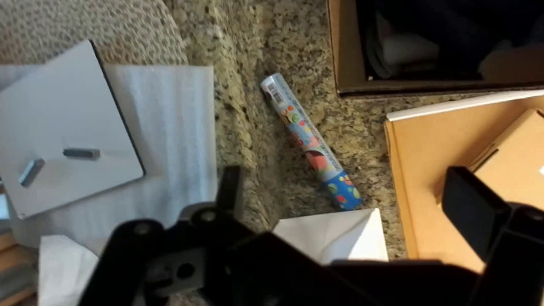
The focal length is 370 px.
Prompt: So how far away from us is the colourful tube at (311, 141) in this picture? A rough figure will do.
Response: About 54 cm.

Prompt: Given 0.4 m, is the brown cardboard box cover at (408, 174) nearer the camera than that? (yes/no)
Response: No

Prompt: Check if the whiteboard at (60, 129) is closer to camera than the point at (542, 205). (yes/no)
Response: No

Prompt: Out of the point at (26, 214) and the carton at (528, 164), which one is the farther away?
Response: Farther: the point at (26, 214)

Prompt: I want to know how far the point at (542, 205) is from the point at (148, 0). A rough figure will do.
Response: They're about 55 cm apart.

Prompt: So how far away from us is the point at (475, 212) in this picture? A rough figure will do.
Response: It's about 14 cm away.

